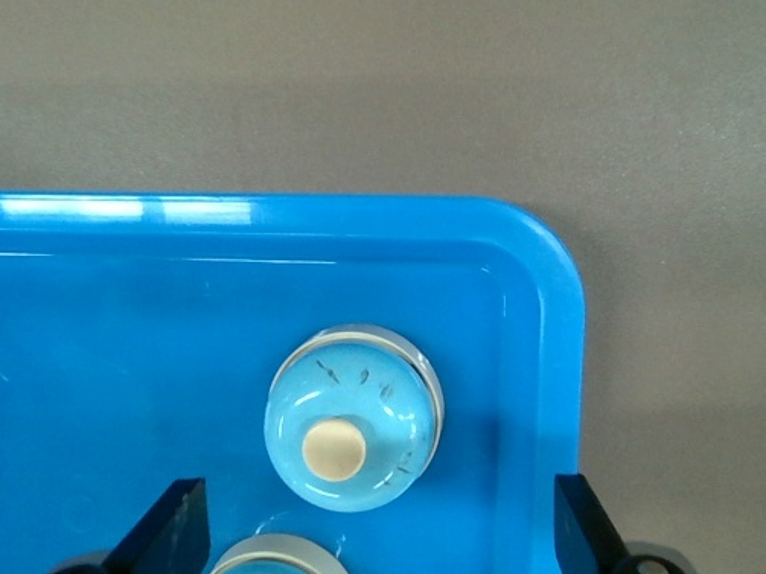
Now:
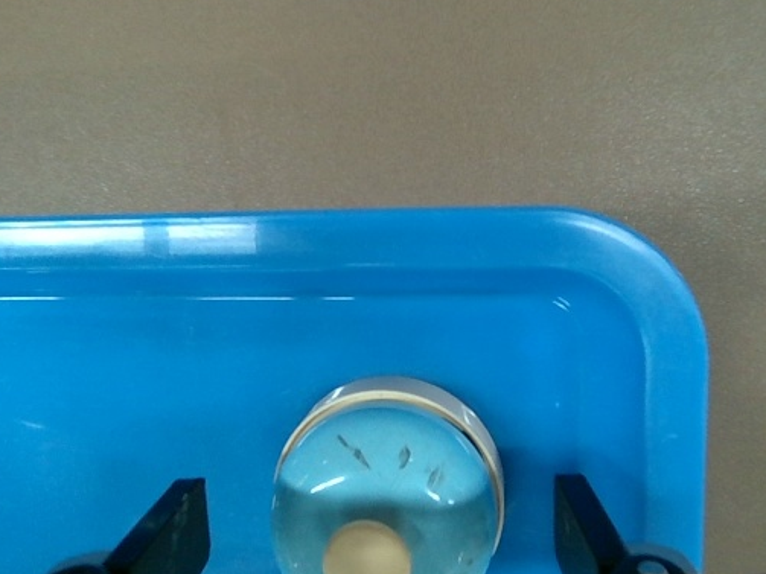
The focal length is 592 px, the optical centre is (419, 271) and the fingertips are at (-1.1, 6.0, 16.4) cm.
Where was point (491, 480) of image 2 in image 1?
[430, 401]
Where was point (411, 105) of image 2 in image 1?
[382, 116]
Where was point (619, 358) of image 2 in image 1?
[526, 314]
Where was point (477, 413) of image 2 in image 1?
[426, 356]
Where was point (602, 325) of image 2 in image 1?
[517, 289]
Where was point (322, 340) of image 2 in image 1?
[309, 294]
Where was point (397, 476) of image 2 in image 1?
[359, 389]
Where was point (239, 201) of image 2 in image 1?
[247, 185]
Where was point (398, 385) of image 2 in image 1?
[365, 330]
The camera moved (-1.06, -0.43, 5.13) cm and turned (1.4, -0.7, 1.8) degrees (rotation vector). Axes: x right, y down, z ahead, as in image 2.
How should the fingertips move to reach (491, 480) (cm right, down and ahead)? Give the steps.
Match in image 1: (430, 401)
Lens distortion: small
With the camera's turn undone = (430, 401) rotated by (-1.4, 0.7, -1.8) degrees = (442, 416)
Shift in y = 416 - 480 = -64 px
Pixels from centre = 416 - 271 = 145 px
Depth = (focal length · move down - pixels from centre · move ahead) / shift = (592 · (-0.43) - 145 · 5.13) / (-64) = (-254.56 - 743.85) / (-64) = -998.41 / (-64) = 15.6 cm
Right of the camera = (x - centre x) · depth / focal length = (491 - 419) · 15.6 / 592 = 1.9 cm
Down from the camera = (y - centre y) · depth / focal length = (480 - 271) · 15.6 / 592 = 5.5 cm
From the fingertips = (right, down, depth) - fingertips = (1.9, 5.5, 15.6) - (-1.1, 6.0, 16.4) = (3.0, -0.5, -0.8) cm
Would closing now pinch that exact spot? maybe
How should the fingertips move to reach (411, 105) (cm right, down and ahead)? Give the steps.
Match in image 1: (382, 116)
Lens distortion: small
With the camera's turn undone = (382, 116) rotated by (-1.4, 0.7, -1.8) degrees = (385, 133)
Shift in y = 133 - 105 = 28 px
Pixels from centre = 133 - 271 = -138 px
Depth = (focal length · move down - pixels from centre · move ahead) / shift = (592 · (-0.43) - (-138) · 5.13) / 28 = (-254.56 - (-707.94)) / 28 = 453.38 / 28 = 16.2 cm
Right of the camera = (x - centre x) · depth / focal length = (411 - 419) · 16.2 / 592 = -0.2 cm
Down from the camera = (y - centre y) · depth / focal length = (105 - 271) · 16.2 / 592 = -4.5 cm
From the fingertips = (right, down, depth) - fingertips = (-0.2, -4.5, 16.2) - (-1.1, 6.0, 16.4) = (0.9, -10.5, -0.2) cm
Would closing now pinch that exact spot? no
